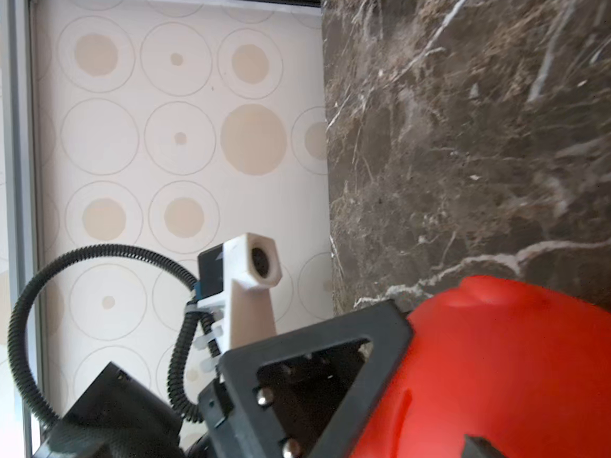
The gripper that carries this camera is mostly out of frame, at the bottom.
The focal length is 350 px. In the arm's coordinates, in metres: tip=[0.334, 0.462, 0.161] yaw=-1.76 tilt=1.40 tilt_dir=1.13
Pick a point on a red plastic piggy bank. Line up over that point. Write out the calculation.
Red plastic piggy bank: pixel (607, 409)
Going straight down, the gripper lands at: (469, 432)
Error right in the picture ≈ 0.010 m
Error up in the picture ≈ 0.010 m
Picture right, in the arm's axes = (cos(yaw), sin(yaw)) = (cos(-1.76), sin(-1.76)) = (-0.188, -0.982)
Picture up, in the arm's axes = (-sin(yaw), cos(yaw)) = (0.982, -0.188)
Move = error right × picture right + error up × picture up = 0.010 × (-0.188, -0.982) + 0.010 × (0.982, -0.188) = (0.008, -0.012) m
Goal = tip + move = (0.334, 0.462) + (0.008, -0.012) = (0.342, 0.450) m
Distance to move = √(0.008² + (-0.012)²) = 0.014 m
Already lined up (within 0.02 m)? 0.014 < 0.02, so yes
